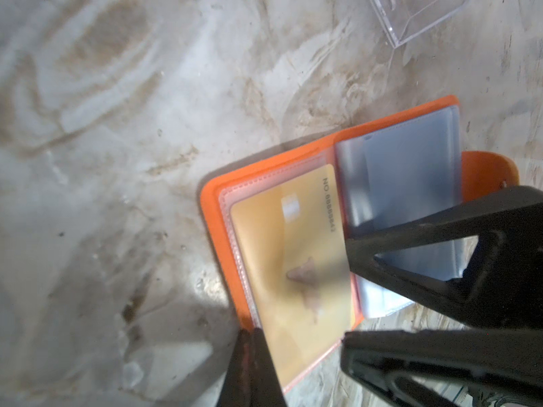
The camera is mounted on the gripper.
Question: What's the distance from my viewpoint to the gold credit card at column 291, row 253, in centimeters? Round it.
Answer: 10 cm

Question: Say the depth of point column 89, row 210. Answer in centimeters. Round it.
Answer: 6 cm

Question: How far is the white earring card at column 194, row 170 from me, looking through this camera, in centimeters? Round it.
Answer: This photo doesn't show any white earring card.

